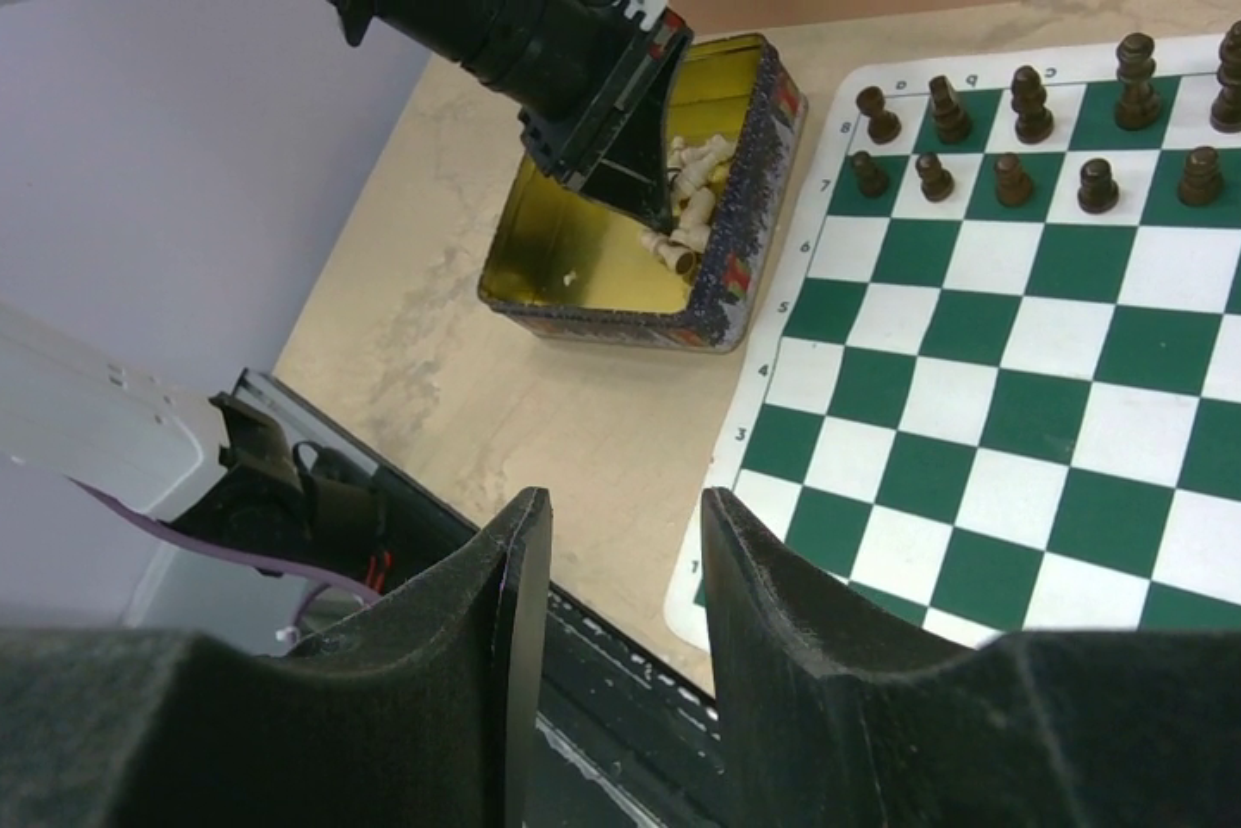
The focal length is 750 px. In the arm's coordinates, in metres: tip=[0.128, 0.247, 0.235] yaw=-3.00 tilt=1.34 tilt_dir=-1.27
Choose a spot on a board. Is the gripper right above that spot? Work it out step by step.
Board: pixel (1036, 426)
Going straight down, the gripper lands at: (928, 627)
Error right in the image ~ 0.058 m
Error up in the image ~ 0.079 m
Image right, in the arm's axes = (cos(yaw), sin(yaw)) = (cos(-3.00), sin(-3.00)) = (-0.990, -0.141)
Image up, in the arm's axes = (-sin(yaw), cos(yaw)) = (0.141, -0.990)
Move = error right * image right + error up * image up = 0.058 * (-0.990, -0.141) + 0.079 * (0.141, -0.990) = (-0.046, -0.086) m
Target = tip + move = (0.128, 0.247) + (-0.046, -0.086) = (0.082, 0.161) m
Length of the move = sqrt((-0.046)**2 + (-0.086)**2) = 0.098 m
Lined up (within 0.02 m)? 0.098 >= 0.02, so no
